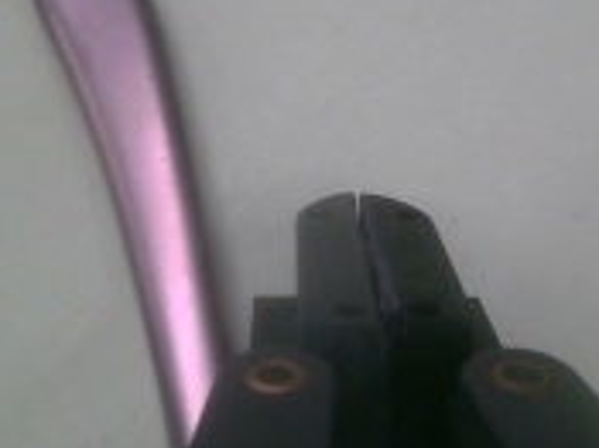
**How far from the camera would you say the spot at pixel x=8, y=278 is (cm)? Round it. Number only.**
11

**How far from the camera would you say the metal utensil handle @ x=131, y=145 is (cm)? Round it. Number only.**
12

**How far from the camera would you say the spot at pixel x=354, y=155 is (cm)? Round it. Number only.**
12

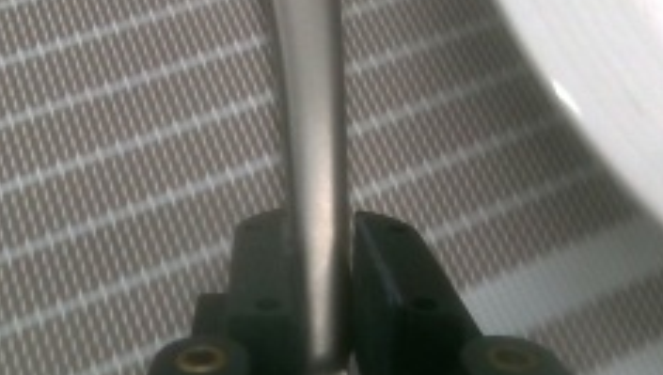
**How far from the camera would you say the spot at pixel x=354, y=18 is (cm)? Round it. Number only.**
13

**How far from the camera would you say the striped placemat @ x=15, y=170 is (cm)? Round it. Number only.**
11

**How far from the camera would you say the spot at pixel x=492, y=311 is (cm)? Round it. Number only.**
12

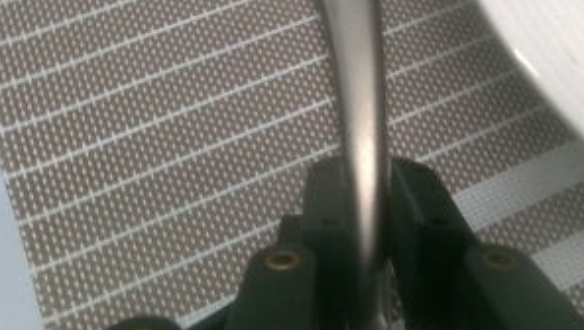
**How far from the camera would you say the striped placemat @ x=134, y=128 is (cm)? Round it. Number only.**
12

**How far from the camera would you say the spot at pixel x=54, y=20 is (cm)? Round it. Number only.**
12

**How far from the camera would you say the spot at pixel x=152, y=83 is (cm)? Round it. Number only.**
12

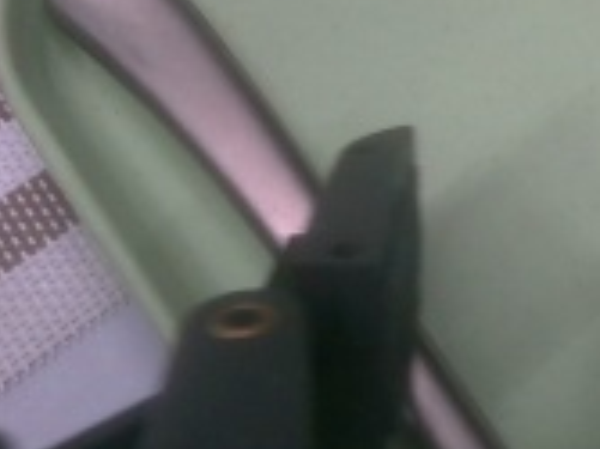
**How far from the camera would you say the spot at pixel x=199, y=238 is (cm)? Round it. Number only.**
13

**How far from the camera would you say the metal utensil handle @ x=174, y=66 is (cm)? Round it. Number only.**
13

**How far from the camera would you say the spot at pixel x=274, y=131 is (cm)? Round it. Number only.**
13

